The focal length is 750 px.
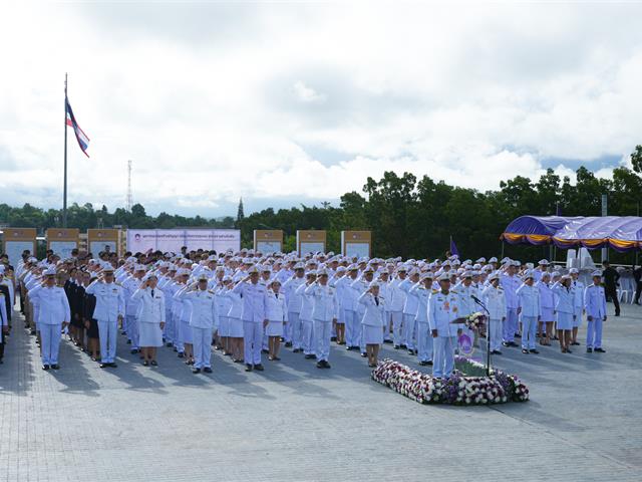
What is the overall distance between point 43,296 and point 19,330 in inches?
254

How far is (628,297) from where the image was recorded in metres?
30.9

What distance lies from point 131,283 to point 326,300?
15.1 ft

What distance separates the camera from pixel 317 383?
13.1m

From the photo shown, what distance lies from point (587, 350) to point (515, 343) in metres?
1.72

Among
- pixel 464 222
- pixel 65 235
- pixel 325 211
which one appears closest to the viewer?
pixel 65 235

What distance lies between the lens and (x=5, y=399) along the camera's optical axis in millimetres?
11516

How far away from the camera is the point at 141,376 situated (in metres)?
13.7

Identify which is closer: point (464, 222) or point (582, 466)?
point (582, 466)

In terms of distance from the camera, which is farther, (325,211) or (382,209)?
(325,211)

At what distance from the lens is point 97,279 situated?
1545 centimetres

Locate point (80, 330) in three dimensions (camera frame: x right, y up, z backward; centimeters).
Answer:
(-542, -202, -1702)

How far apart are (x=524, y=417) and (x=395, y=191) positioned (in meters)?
36.4

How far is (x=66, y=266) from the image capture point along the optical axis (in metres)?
18.0

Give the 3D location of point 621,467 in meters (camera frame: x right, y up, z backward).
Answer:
(3.37, -2.54, -8.46)

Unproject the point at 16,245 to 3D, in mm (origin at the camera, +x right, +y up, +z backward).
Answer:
(-11368, -169, -28188)

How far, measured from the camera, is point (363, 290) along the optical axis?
17.6 metres

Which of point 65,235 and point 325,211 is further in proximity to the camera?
point 325,211

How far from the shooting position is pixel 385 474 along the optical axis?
8.08m

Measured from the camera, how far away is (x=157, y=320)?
14.6 m

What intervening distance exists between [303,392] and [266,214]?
59.6 metres

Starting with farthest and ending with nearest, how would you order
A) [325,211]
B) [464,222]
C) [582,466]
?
[325,211] > [464,222] > [582,466]

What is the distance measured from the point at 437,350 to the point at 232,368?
406 cm
